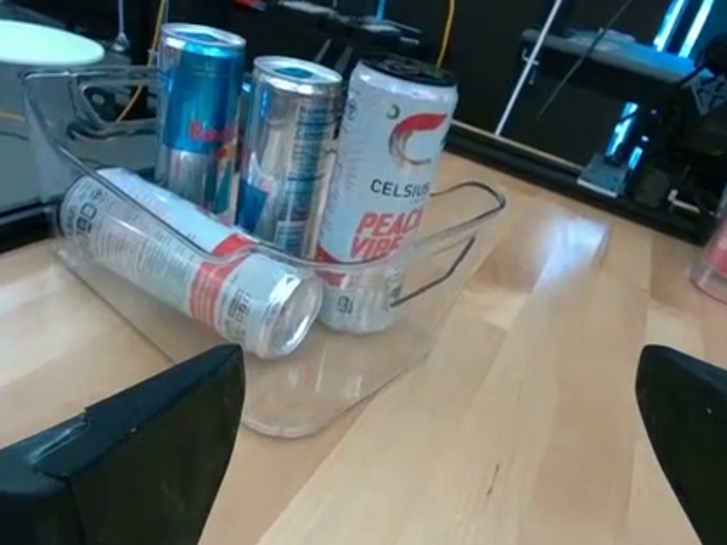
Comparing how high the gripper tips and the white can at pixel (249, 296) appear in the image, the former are lower.
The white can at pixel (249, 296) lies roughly 7.6 inches from the fingertips.
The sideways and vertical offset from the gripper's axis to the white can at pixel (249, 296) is 2.9 inches left and 2.1 inches down.
